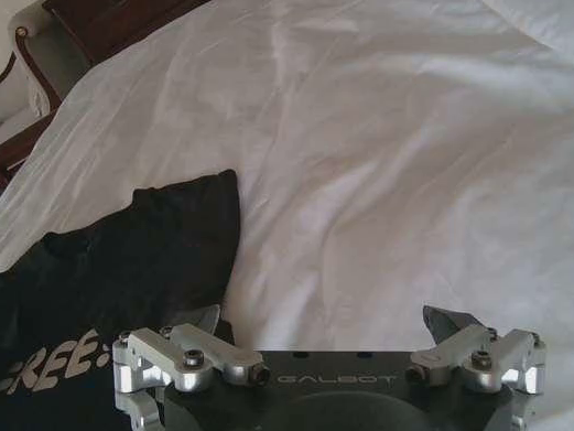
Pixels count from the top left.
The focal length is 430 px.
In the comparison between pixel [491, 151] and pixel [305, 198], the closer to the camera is pixel [491, 151].
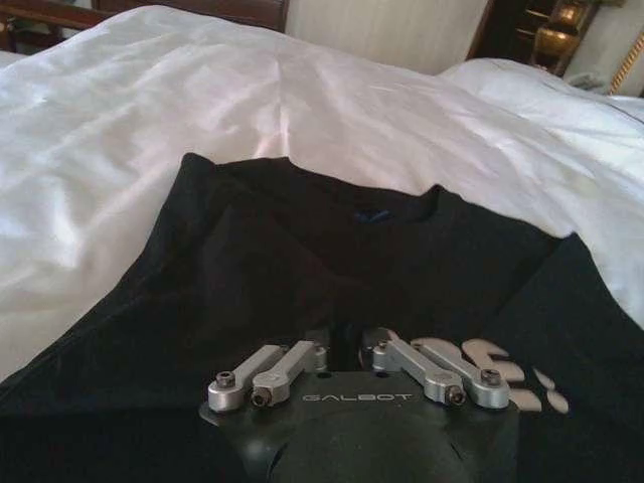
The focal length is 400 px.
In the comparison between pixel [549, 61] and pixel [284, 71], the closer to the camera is pixel [284, 71].
